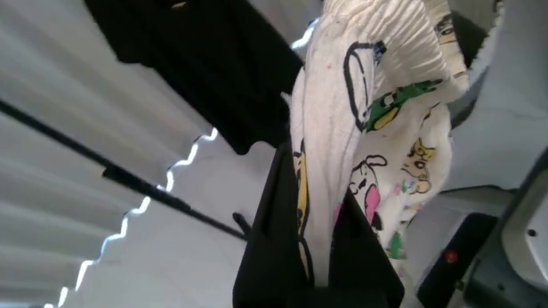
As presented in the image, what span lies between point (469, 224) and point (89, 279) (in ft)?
5.66

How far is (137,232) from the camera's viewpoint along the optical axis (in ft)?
4.97

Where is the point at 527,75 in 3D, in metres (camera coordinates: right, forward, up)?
(0.965, 1.081, 0.300)

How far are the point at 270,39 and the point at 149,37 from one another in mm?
298

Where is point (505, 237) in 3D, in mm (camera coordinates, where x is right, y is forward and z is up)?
(245, 300, -88)

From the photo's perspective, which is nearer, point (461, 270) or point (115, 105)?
point (461, 270)

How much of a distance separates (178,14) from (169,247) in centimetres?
117.7

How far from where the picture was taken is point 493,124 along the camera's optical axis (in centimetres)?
105.0

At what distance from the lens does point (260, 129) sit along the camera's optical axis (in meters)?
0.86

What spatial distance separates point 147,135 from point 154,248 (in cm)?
57.4

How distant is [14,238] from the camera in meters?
1.14

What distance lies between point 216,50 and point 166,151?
38.16 inches

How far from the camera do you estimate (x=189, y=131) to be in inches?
57.52

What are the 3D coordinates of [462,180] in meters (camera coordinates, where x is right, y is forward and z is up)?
(0.678, 1.026, -0.095)

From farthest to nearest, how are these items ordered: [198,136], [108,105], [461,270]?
[198,136], [108,105], [461,270]

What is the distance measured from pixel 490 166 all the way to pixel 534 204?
863 millimetres

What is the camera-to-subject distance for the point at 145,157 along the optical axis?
1.39m

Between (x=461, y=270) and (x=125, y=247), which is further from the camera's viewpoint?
(x=125, y=247)

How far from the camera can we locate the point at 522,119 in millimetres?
1019

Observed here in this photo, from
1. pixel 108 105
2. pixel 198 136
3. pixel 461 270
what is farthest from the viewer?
pixel 198 136

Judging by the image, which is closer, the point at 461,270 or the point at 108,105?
the point at 461,270

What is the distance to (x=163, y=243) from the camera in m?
1.44

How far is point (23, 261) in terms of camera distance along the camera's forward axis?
48.27 inches
